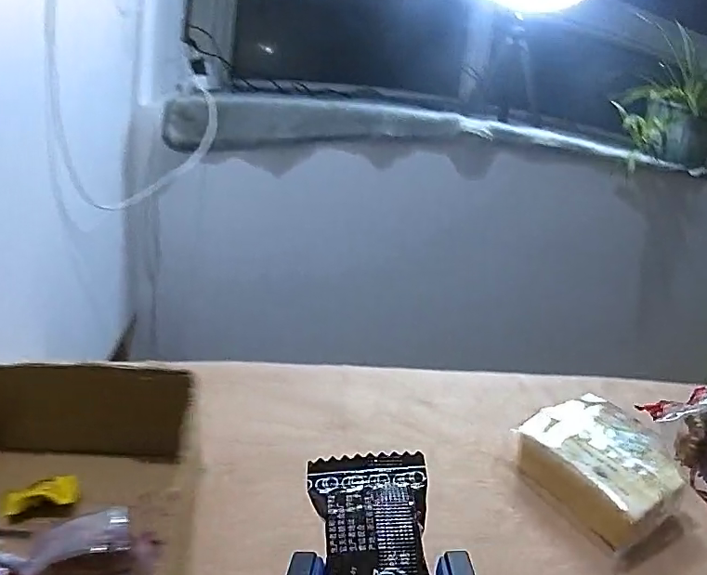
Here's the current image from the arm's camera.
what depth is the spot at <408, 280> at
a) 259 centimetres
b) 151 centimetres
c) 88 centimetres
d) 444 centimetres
c

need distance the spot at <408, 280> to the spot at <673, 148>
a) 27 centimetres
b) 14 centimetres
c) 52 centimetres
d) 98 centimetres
c

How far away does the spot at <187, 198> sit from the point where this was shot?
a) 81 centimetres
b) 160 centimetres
a

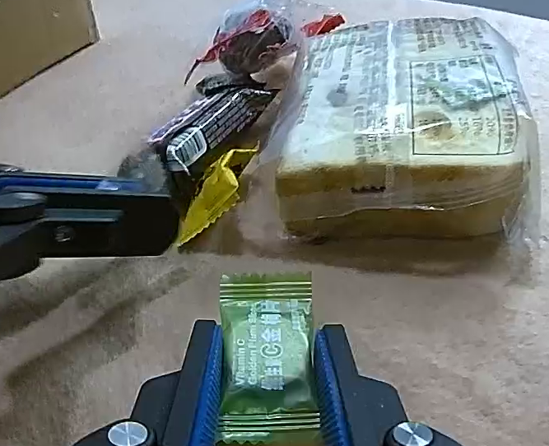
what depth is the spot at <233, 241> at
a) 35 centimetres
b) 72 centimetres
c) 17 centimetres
c

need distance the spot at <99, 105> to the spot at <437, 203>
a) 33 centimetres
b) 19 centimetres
b

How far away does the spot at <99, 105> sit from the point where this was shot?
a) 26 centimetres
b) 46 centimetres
a

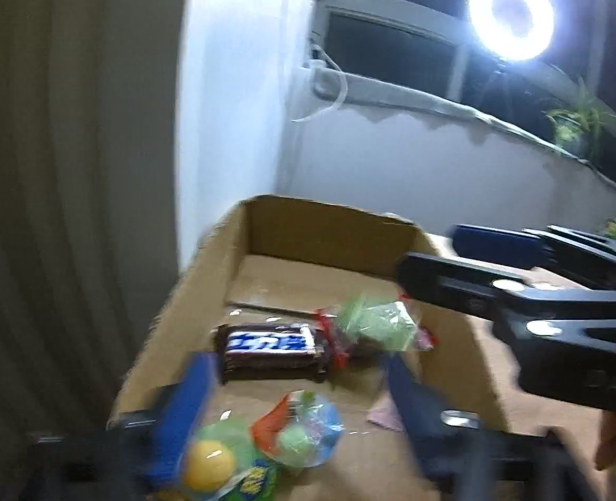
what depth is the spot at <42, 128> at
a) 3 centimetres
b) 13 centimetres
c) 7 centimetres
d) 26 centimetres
b

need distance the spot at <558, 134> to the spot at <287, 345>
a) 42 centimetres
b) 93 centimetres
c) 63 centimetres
b

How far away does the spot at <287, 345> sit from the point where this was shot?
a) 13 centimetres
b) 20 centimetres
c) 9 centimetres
b

